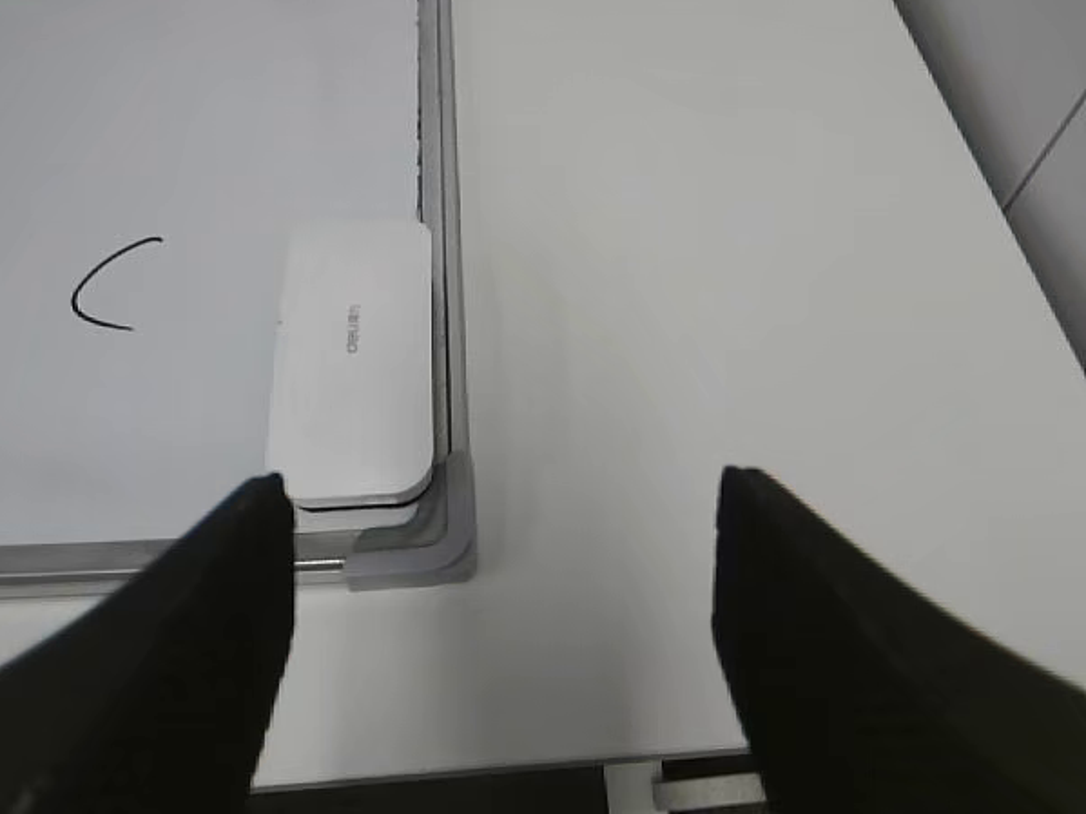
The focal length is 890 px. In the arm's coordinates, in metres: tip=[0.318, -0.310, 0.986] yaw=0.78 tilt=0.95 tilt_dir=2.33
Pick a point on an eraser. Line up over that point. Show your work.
Eraser: at (356, 354)
Going straight down, the gripper lands at: (469, 731)
Offset right in the image ≈ -0.046 m
Offset up in the image ≈ 0.130 m
Image right, in the arm's axes = (cos(yaw), sin(yaw)) = (cos(0.78), sin(0.78)) = (0.711, 0.703)
Image up, in the arm's axes = (-sin(yaw), cos(yaw)) = (-0.703, 0.711)
Move = offset right × image right + offset up × image up = -0.046 × (0.711, 0.703) + 0.130 × (-0.703, 0.711) = (-0.124, 0.060) m
Goal = tip + move = (0.318, -0.310) + (-0.124, 0.060) = (0.194, -0.250) m
Length of the move = √((-0.124)² + 0.060²) = 0.138 m
Lined up before the move (within 0.02 m)? 0.138 ≥ 0.02, so no
